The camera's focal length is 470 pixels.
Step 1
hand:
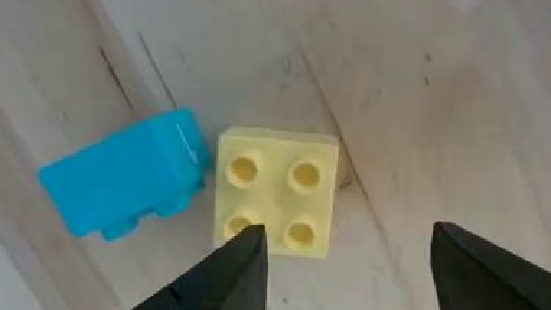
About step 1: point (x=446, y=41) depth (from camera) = 13 cm.
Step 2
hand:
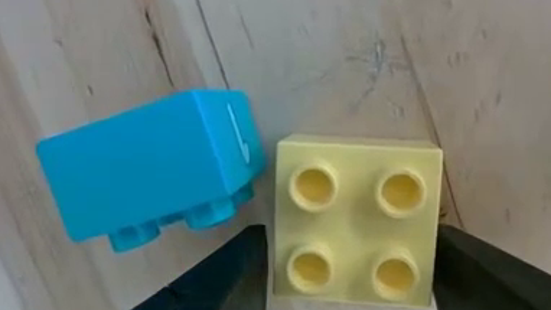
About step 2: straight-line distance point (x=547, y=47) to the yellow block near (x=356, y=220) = 5 cm.
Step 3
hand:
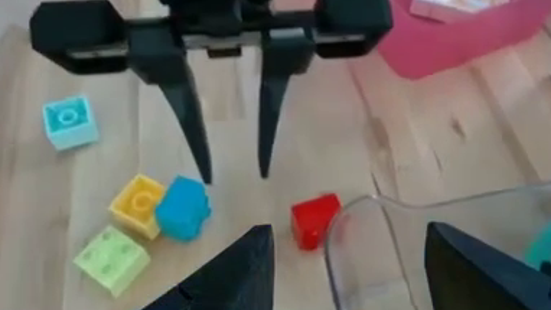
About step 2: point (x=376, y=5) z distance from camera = 10 cm.
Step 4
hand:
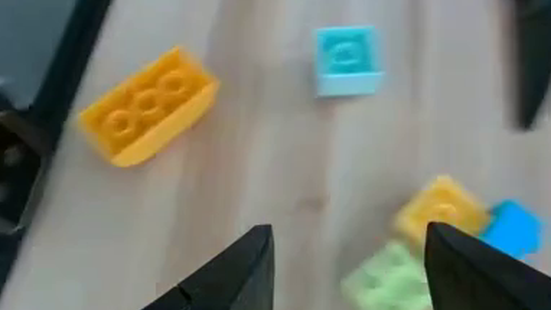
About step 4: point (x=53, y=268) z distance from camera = 22 cm.
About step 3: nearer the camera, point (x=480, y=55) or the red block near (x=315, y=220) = The red block near (x=315, y=220).
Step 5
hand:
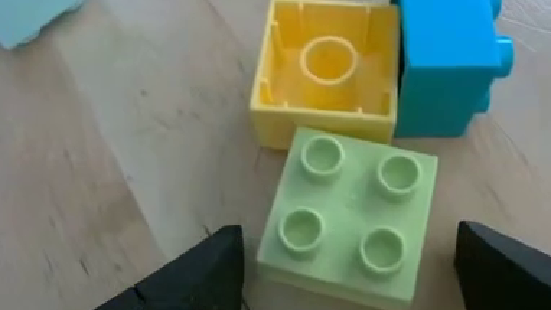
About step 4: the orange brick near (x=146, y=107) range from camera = 24 cm.
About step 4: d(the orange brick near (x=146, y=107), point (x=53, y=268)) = 9 cm.
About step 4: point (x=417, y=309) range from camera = 20 cm.
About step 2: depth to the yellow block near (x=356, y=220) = 8 cm.
